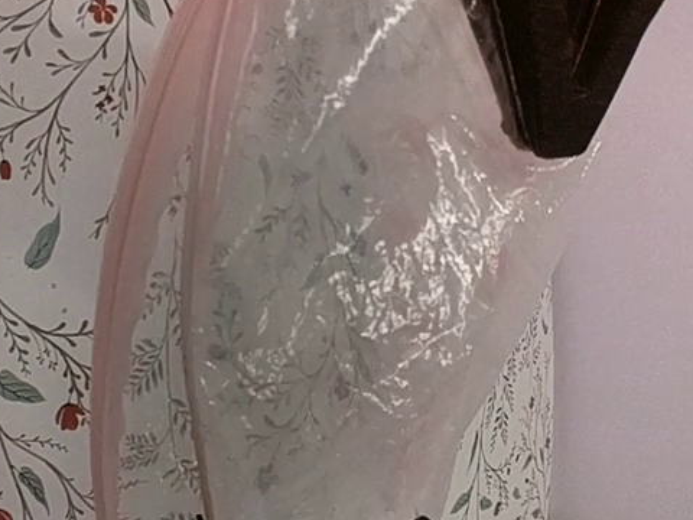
depth from camera for pixel [57, 175]
Answer in cm. A rough figure will do. Spell it out. Answer: eighteen centimetres
Which is more close to camera, the pinkish zipper strip at [136, 306] or pixel [48, 256]? Answer: pixel [48, 256]
How much depth separates pixel [507, 106] from pixel [550, 302] (cm)? A rough figure will do. Spell it out. Answer: forty-eight centimetres
Tell me how far it is between the pinkish zipper strip at [136, 306] and pixel [596, 12]. Answer in cm. A rough figure will do. Spell it out. Answer: twenty centimetres
Depth reading at pixel [36, 408] (cm)? A rough figure will do. Spell it out. Answer: seventeen centimetres
